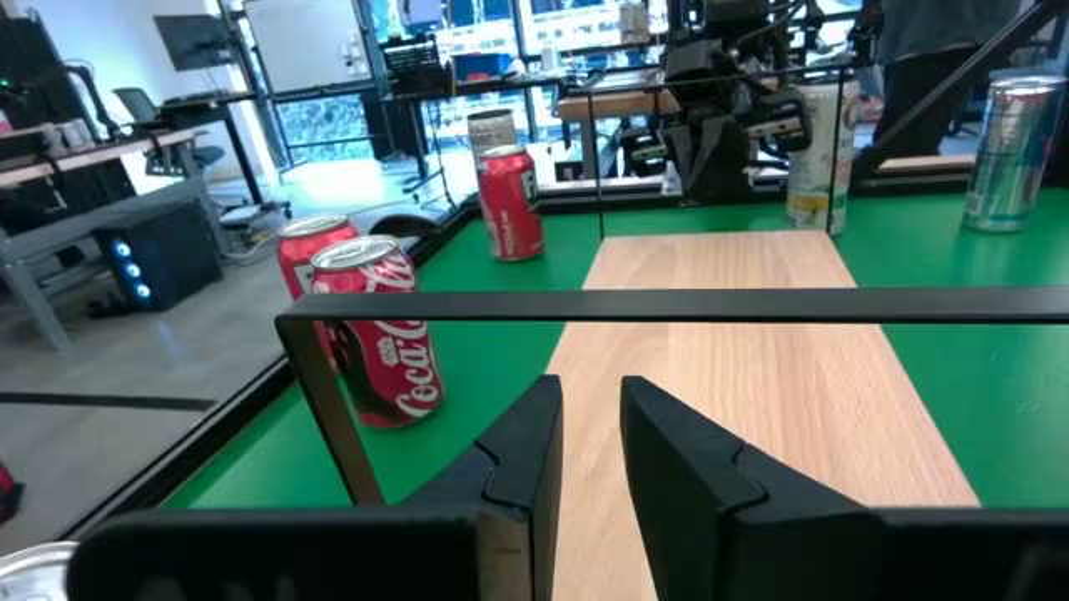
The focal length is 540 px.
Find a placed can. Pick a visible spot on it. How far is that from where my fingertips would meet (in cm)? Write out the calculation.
Where the fingertips would meet: pixel (589, 399), depth ≈ 11.0 cm
Placed can: pixel (1023, 111), depth ≈ 48.6 cm
Forward = object depth - fingertip depth = 48.6 - 11.0 = 37.6 cm
Right of the fingertips ≈ 42.9 cm
Down from the fingertips ≈ -19.6 cm
Straight-line distance = sqrt(forward^2 + right^2 + down^2) = sqrt(37.6^2 + 42.9^2 + (-19.6)^2) = 60.3 cm
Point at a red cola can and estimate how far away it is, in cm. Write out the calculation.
Position in the image: (510, 217)
Opposite edges: (502, 147), (517, 258)
Apparent size = sqrt((517 - 502)^2 + (258 - 147)^2) = 112 px
Physical size ≈ 12.3 cm
Depth = focal length * physical size / apparent size = 540 * 12.3 / 112 = 59.3 cm
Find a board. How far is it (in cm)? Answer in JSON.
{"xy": [804, 386], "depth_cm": 27.9}
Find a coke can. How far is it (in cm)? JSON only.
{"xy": [313, 232], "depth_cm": 40.6}
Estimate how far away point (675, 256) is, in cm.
46.6
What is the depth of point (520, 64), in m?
3.538
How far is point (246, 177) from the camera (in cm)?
400.7
